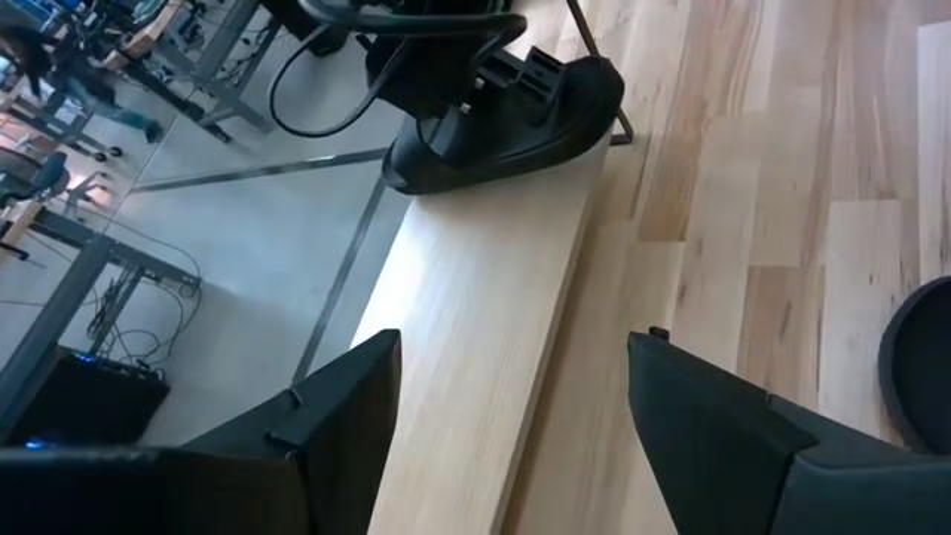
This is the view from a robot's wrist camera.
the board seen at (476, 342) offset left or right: Left by 1.3cm
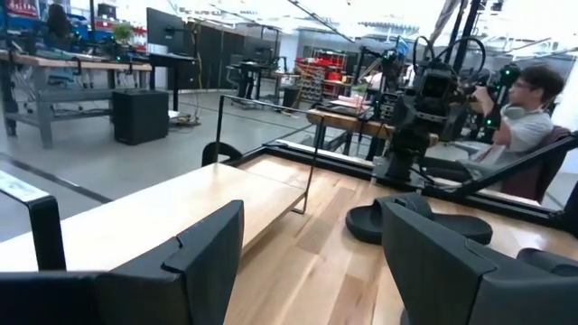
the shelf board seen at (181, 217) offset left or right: Left by 16.3cm
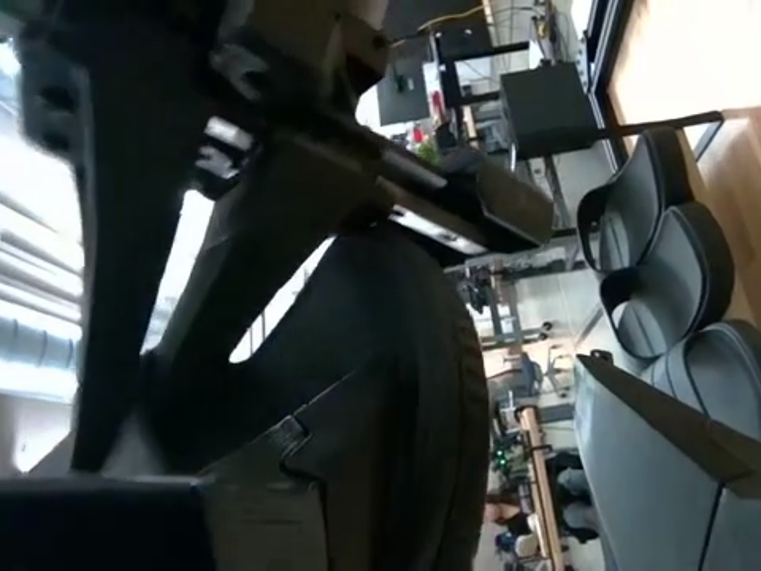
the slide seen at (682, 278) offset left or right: Right by 17.6cm
